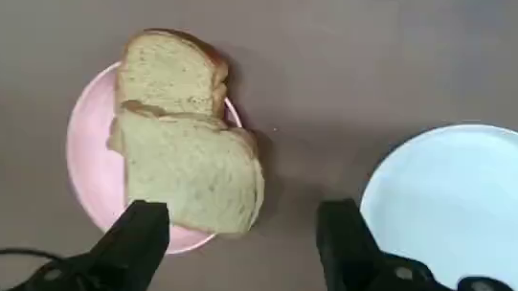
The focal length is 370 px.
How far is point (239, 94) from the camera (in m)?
0.373
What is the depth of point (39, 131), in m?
0.433
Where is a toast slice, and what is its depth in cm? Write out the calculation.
Pixel: (188, 163)
Edge pixels: (176, 223), (199, 115)
Size in the image = √((199 − 176)² + (223 − 115)²) = 110 px
Physical size ≈ 10.7 cm
Distance from the camera = focal length × physical size ÷ size in the image = 370 × 10.7 ÷ 110 = 36.0 cm
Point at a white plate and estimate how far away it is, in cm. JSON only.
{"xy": [469, 199], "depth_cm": 31.2}
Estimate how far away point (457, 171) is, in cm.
32.0
